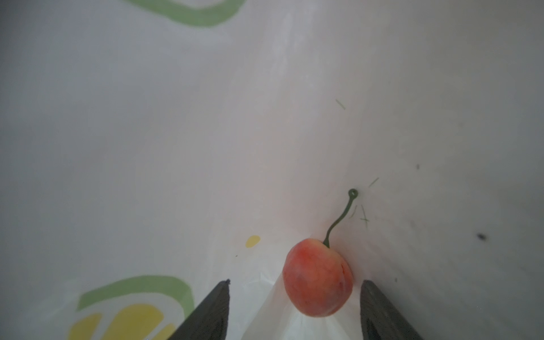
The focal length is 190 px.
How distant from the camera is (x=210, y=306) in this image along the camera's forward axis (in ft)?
0.25

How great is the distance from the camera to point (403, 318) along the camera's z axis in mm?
69

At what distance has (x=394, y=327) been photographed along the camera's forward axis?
0.06 meters
